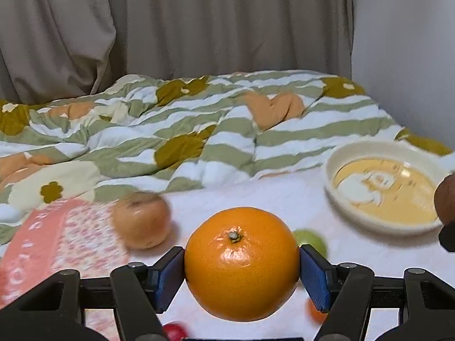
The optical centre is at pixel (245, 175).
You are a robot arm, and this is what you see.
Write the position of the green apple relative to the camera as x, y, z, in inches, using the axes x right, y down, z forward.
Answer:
(2.6, 2.1, 11.7)
